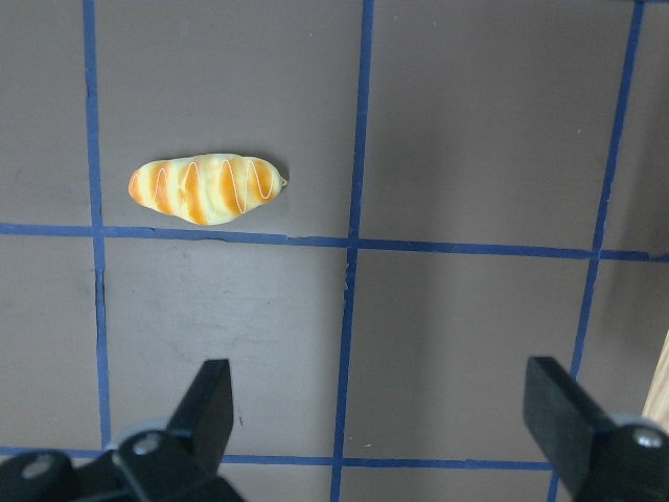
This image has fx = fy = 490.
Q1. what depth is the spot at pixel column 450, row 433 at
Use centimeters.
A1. ~52.1 centimeters

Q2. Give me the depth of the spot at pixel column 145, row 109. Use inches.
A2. ~17.2 inches

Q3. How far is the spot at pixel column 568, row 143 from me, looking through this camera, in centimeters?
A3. ~45.7 centimeters

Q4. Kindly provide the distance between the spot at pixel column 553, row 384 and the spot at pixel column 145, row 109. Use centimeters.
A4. ~41.9 centimeters

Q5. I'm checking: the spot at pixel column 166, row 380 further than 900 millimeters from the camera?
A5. nope

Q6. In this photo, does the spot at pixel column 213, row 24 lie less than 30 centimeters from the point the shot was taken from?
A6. nope

